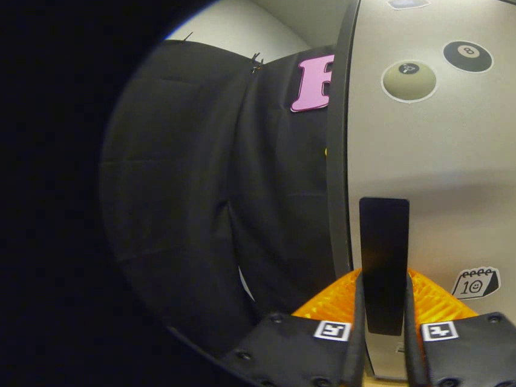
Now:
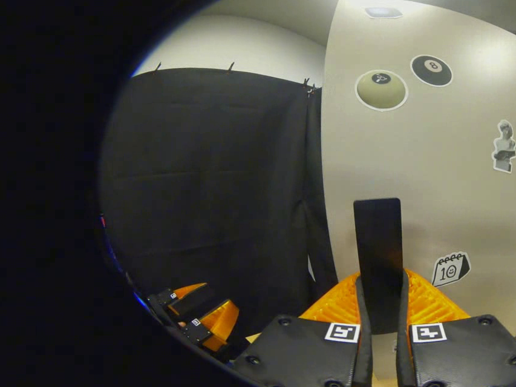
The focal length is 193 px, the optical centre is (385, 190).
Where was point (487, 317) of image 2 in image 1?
on the gripper
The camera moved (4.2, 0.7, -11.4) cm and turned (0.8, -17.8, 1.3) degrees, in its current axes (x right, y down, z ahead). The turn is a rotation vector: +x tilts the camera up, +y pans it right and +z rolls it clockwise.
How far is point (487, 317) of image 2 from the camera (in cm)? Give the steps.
In image 1: it moves with the camera, so can't triangulate
Estimated depth ≈ 6.2 cm
